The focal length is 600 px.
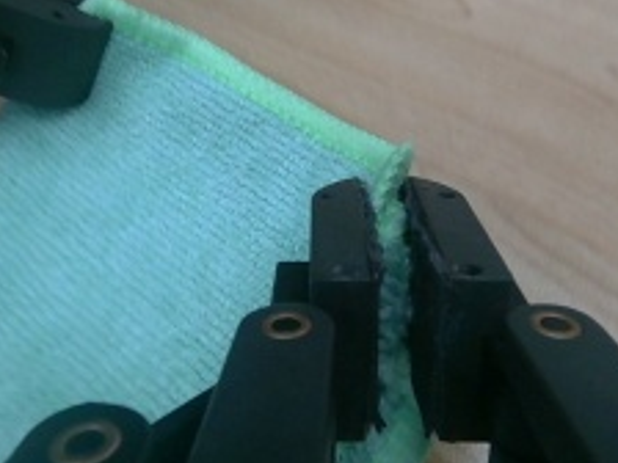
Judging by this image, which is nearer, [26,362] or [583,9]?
[26,362]

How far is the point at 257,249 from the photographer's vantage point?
106 millimetres

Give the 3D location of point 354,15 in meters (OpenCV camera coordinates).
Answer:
(0.013, -0.060, 0.162)

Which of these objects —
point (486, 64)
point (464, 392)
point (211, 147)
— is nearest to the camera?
point (464, 392)

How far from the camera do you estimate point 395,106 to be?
14.4 centimetres

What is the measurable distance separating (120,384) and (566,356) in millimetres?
67

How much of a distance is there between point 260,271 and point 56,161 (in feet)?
0.186

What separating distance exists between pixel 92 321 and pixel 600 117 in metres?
0.115

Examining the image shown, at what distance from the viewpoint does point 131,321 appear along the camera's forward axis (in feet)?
0.334

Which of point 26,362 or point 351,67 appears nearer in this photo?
point 26,362

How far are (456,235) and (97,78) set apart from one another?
93 mm

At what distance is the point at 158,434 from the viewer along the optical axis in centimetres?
6.1

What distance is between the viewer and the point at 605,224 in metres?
0.120

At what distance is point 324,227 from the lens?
8.5 cm

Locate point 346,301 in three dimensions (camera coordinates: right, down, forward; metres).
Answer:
(0.005, 0.009, 0.074)

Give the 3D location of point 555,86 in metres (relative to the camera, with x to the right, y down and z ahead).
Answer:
(0.059, -0.035, 0.139)

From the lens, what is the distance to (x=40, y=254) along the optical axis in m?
0.114

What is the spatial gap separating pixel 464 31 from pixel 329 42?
3.6cm

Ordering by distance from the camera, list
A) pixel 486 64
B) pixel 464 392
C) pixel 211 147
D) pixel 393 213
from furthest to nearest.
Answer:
pixel 486 64 → pixel 211 147 → pixel 393 213 → pixel 464 392

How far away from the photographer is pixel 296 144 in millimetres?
116

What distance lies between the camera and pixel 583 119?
133 millimetres

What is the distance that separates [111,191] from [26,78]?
39 millimetres
